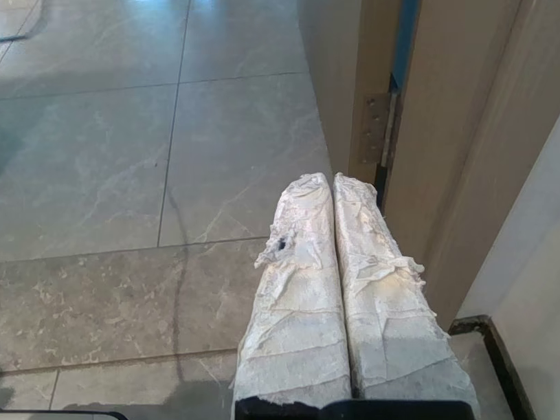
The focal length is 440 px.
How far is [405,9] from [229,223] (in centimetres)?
55.3

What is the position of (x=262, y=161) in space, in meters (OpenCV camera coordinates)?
(-0.043, -0.121, 1.103)

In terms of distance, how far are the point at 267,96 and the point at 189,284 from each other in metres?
0.635

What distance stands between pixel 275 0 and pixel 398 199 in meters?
1.238

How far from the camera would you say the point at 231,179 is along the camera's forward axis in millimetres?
1069

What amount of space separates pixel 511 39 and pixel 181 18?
1.454m

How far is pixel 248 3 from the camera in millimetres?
1663

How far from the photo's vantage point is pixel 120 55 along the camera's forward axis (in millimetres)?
1467

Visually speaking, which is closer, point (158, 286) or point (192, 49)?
point (158, 286)

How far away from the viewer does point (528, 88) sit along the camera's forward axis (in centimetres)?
40.9

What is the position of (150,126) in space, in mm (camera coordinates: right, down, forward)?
(-353, -226, 1216)

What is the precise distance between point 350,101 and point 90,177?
69.0 cm

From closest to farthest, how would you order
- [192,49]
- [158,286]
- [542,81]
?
[542,81]
[158,286]
[192,49]

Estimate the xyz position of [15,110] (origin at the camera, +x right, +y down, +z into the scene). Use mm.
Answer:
(-767, -289, 1297)

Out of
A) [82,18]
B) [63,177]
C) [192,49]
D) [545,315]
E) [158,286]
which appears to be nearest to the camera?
[545,315]

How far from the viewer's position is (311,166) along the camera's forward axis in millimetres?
1087

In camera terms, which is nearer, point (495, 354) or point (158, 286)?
point (495, 354)

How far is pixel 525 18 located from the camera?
0.362 metres

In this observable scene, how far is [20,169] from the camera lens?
3.700ft

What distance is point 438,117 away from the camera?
1.740ft

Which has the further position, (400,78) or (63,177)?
(63,177)

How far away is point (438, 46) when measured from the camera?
507mm

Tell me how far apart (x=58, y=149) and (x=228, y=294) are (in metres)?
0.657
